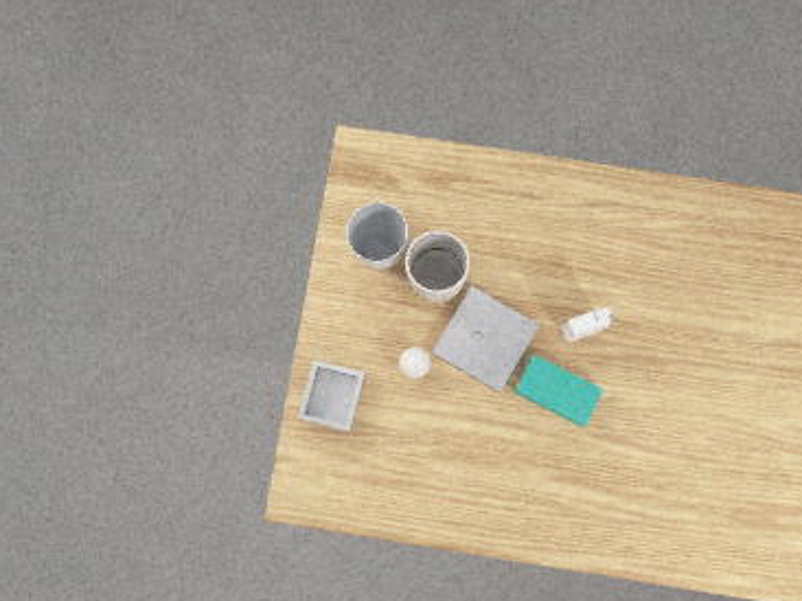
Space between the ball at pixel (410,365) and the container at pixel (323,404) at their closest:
4cm
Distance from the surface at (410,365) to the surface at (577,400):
21cm
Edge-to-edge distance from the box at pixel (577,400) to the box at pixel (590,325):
4cm
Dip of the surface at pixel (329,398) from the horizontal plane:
0 degrees
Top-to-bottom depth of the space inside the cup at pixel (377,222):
10cm
